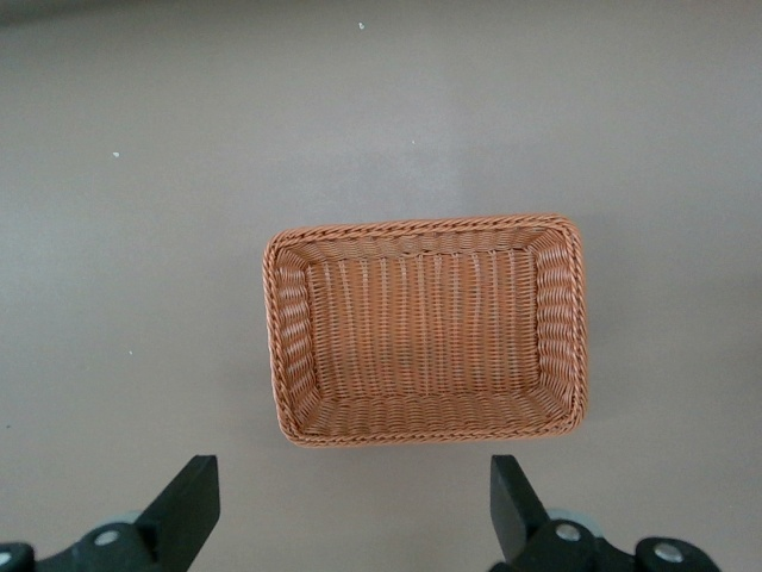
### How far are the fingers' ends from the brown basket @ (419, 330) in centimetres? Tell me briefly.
Approximately 39.4 cm.

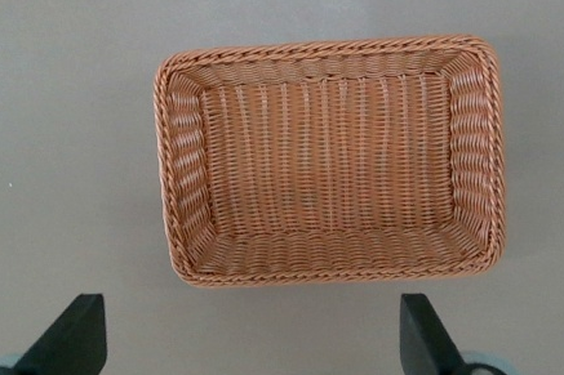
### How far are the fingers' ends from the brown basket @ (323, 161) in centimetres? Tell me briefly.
Approximately 39.5 cm.

